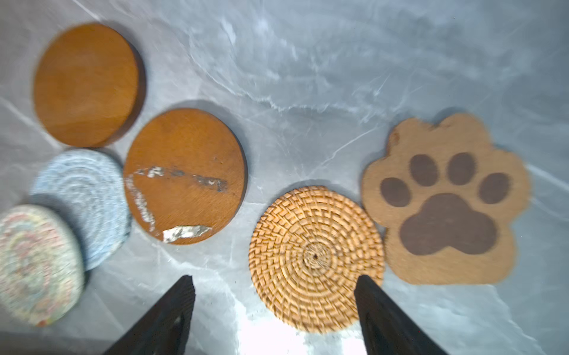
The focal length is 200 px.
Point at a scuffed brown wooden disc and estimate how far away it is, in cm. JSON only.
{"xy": [184, 165], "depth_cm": 17.0}
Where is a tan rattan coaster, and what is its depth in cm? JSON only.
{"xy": [317, 240], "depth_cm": 16.1}
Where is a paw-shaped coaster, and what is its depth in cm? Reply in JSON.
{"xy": [445, 191], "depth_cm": 15.1}
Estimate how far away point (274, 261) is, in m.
0.164
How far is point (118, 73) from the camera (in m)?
0.182
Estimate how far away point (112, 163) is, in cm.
18.3
